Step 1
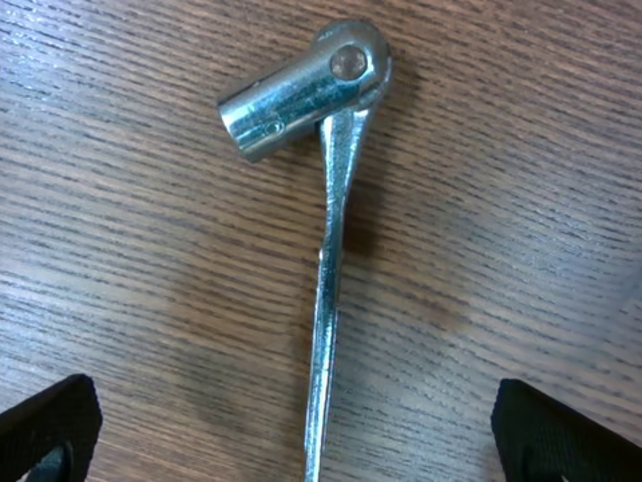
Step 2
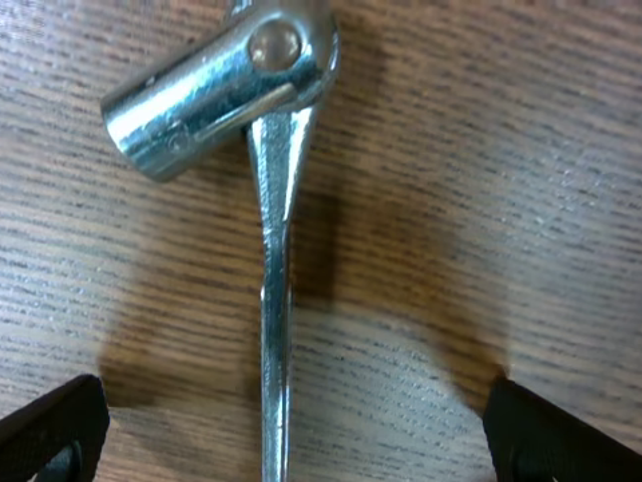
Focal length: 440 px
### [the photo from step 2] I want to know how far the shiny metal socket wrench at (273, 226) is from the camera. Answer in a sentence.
The shiny metal socket wrench at (273, 226) sits about 0.072 m away.

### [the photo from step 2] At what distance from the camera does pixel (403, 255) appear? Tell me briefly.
0.087 m.

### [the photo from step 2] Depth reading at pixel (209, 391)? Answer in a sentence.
That's 0.098 m.

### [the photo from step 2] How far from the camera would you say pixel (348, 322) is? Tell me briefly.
Depth: 0.093 m.

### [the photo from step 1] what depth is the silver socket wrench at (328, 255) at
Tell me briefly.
0.100 m, roughly.

